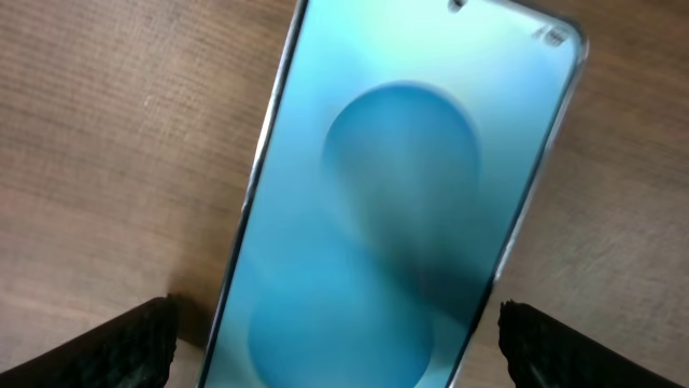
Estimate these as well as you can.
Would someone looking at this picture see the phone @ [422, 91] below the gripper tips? no
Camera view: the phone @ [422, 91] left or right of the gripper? right
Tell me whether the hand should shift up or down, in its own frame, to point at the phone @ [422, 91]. up
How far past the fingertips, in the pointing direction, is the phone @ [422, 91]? roughly 0.017 meters
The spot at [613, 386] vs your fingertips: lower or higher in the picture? lower
